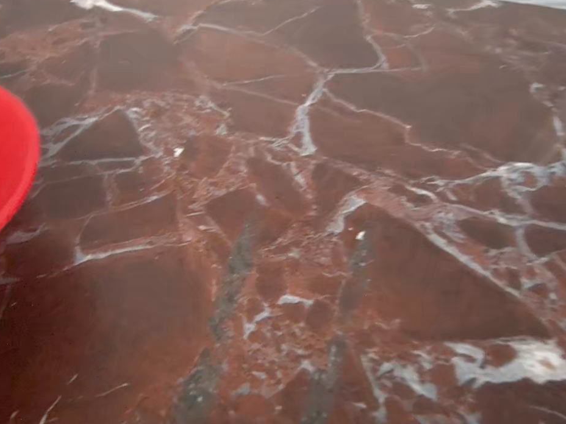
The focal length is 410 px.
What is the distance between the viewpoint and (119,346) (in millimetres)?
147

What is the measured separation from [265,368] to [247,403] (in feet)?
0.046

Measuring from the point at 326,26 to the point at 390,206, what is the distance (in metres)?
0.169

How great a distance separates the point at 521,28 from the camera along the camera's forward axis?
1.205ft

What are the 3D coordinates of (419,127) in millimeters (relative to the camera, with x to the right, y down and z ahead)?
(82, -48, 264)

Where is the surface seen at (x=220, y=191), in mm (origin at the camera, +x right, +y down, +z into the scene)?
(-32, -9, 204)

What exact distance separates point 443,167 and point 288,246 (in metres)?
0.109

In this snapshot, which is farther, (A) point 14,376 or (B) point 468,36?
(B) point 468,36

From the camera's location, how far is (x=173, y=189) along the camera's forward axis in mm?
200

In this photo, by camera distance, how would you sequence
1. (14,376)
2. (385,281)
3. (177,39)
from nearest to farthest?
1. (14,376)
2. (385,281)
3. (177,39)

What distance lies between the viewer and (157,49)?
0.896ft

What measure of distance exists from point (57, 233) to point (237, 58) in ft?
0.539

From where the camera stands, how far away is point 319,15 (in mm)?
333

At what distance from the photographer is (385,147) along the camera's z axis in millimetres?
245

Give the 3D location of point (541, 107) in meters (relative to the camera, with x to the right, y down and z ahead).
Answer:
(0.173, -0.065, 0.297)

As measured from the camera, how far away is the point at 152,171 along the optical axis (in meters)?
0.205

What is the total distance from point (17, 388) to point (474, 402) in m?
0.166

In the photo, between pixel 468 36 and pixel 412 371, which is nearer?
pixel 412 371

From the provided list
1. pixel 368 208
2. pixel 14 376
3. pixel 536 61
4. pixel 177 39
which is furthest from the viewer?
pixel 536 61

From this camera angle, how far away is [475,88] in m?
0.300

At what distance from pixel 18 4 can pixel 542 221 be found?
0.355 metres

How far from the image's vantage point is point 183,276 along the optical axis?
171 mm

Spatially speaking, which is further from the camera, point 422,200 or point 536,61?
point 536,61
